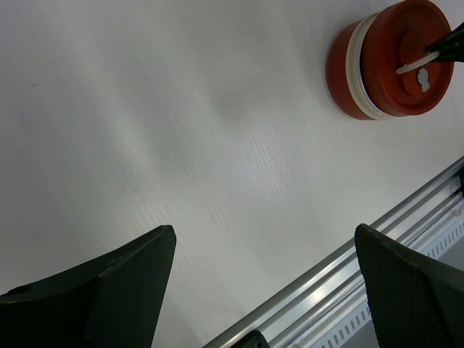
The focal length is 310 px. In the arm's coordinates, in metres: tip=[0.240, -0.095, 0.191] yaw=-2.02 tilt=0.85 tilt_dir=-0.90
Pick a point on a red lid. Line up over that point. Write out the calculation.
Red lid: at (411, 24)
Spot straight below the gripper: (182, 191)
Offset right in the picture ≈ 0.212 m
Offset up in the picture ≈ 0.162 m
Picture right, in the arm's axes = (cos(yaw), sin(yaw)) = (cos(-2.02), sin(-2.02)) = (-0.434, -0.901)
Picture up, in the arm's axes = (-sin(yaw), cos(yaw)) = (0.901, -0.434)
Move = offset right * picture right + offset up * picture up = 0.212 * (-0.434, -0.901) + 0.162 * (0.901, -0.434) = (0.054, -0.261) m
New position = tip + move = (0.240, -0.095) + (0.054, -0.261) = (0.294, -0.356) m
Distance to move = sqrt(0.054^2 + (-0.261)^2) = 0.267 m
Lined up to begin with (within 0.02 m)? 0.267 >= 0.02, so no
